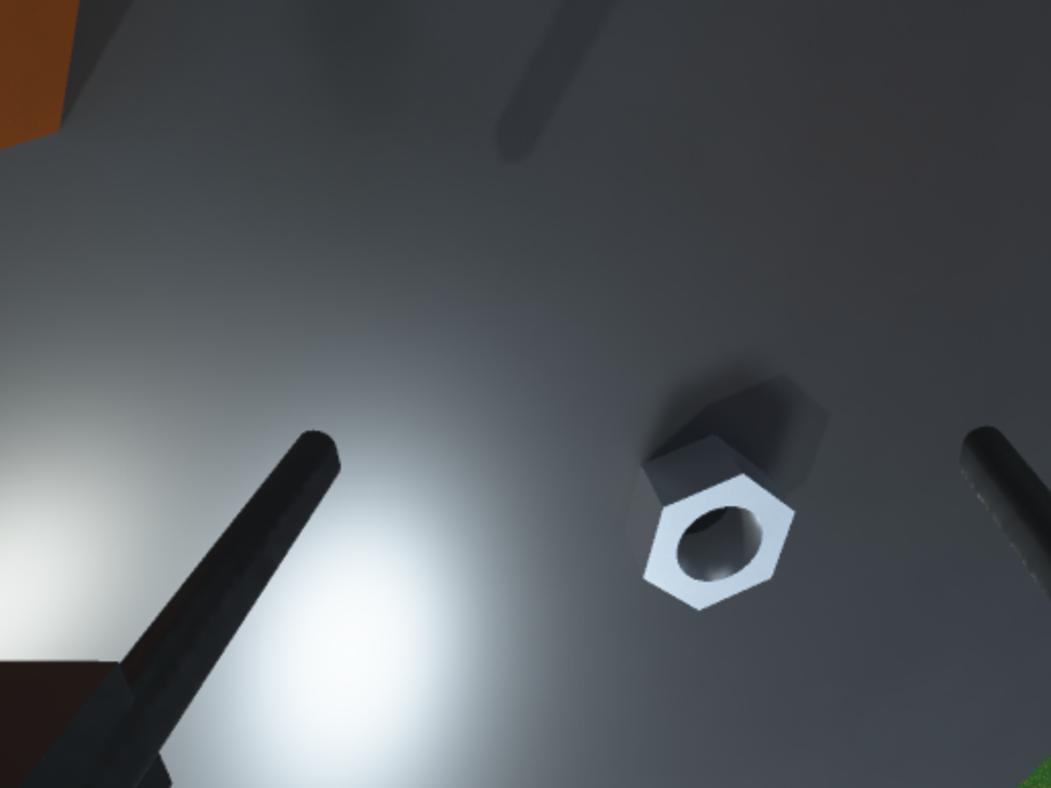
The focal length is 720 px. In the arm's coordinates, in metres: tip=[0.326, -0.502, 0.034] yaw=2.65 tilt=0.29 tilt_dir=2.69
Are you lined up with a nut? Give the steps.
Nut: at (719, 546)
Spot straight below the gripper: (573, 314)
Gap right in the image ≈ 0.037 m
Gap up in the image ≈ -0.074 m
Image right, in the arm's axes = (cos(yaw), sin(yaw)) = (cos(2.65), sin(2.65)) = (-0.882, 0.472)
Image up, in the arm's axes = (-sin(yaw), cos(yaw)) = (-0.472, -0.882)
Move = gap right * image right + gap up * image up = 0.037 * (-0.882, 0.472) + (-0.074) * (-0.472, -0.882) = (0.002, 0.083) m
Target = tip + move = (0.326, -0.502) + (0.002, 0.083) = (0.328, -0.419) m
Distance to move = sqrt(0.002^2 + 0.083^2) = 0.083 m
Lined up (within 0.02 m)? 0.083 >= 0.02, so no
